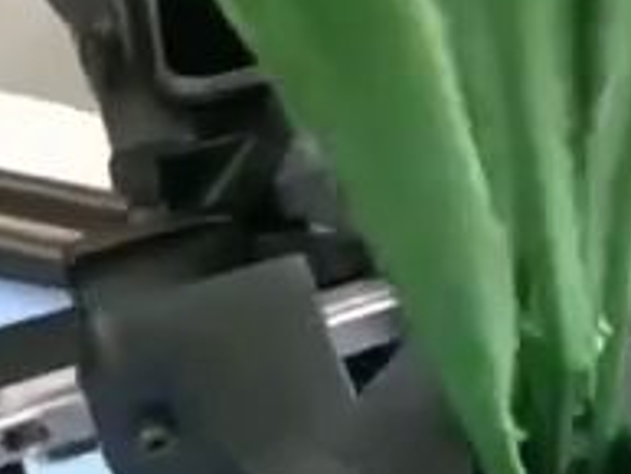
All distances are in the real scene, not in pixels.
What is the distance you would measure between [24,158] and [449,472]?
592 millimetres

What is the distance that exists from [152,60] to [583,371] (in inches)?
4.04

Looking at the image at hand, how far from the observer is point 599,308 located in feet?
0.270

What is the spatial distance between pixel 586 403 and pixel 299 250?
3.25 inches

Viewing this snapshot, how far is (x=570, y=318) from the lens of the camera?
3.23 inches

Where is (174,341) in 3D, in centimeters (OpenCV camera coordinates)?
(-1.6, 1.2, 13.2)

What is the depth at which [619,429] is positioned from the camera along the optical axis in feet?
0.261

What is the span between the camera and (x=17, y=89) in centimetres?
71.2

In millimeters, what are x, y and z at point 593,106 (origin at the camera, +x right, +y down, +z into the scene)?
(21, -10, 77)

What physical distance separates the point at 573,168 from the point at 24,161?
1.906 ft

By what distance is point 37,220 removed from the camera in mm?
573

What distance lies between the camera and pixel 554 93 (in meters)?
0.076

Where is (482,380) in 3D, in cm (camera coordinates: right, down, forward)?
(1.3, 1.1, 8.3)

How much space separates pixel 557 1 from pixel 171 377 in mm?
75

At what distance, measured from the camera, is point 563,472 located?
3.38 inches

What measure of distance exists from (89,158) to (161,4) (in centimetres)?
49.7

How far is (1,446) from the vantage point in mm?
156

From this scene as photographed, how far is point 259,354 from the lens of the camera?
0.133 meters
